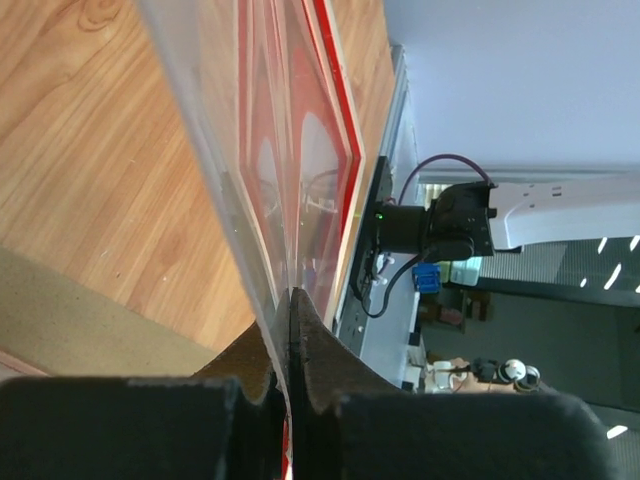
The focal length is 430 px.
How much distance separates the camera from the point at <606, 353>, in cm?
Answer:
Around 406.1 cm
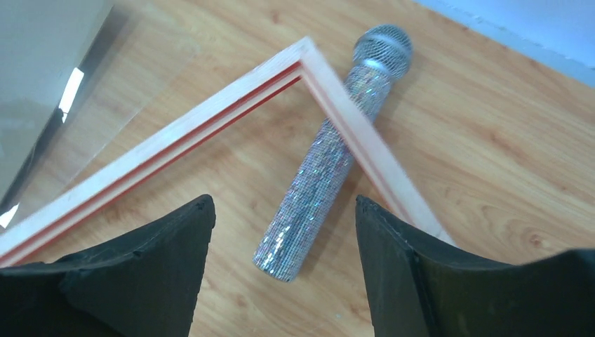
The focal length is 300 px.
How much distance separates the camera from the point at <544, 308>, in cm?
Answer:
Around 3.9 cm
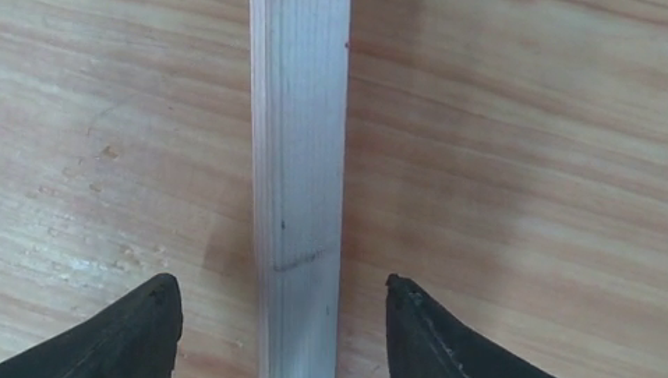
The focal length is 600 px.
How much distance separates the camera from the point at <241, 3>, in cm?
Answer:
Around 14.6 cm
